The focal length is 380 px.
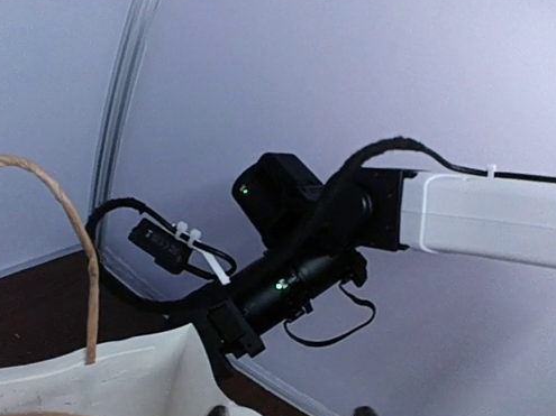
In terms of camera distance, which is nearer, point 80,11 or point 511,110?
point 511,110

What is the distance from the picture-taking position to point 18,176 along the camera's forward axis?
1.663 feet

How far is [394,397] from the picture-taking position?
48.4 centimetres

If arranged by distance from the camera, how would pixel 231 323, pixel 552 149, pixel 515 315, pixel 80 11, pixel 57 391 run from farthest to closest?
pixel 80 11 > pixel 515 315 > pixel 552 149 > pixel 231 323 > pixel 57 391

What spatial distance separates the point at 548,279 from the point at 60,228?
2.560ft

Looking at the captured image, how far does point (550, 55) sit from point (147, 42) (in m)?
0.594

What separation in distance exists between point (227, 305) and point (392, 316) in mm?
285

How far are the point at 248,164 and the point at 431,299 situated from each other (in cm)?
30.7

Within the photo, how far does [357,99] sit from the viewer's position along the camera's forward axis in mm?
445

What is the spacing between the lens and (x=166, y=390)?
0.682 ft

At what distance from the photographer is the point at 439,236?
233 mm

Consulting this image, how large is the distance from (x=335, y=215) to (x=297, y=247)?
0.162 feet

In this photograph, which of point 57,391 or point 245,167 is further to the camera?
point 245,167

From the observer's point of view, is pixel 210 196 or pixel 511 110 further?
pixel 210 196

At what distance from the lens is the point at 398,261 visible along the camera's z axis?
1.489ft

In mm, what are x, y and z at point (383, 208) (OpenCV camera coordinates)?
(72, 0, 251)

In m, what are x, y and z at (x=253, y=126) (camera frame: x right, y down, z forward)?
(-0.034, -0.113, 0.515)

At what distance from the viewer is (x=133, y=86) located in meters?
0.603

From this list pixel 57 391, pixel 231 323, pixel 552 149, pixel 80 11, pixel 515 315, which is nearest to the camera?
pixel 57 391

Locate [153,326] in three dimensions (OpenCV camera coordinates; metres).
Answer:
(-0.195, 0.183, 0.548)

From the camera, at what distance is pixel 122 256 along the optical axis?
0.673 m

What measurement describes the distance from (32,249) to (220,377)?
523mm

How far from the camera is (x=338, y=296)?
496mm
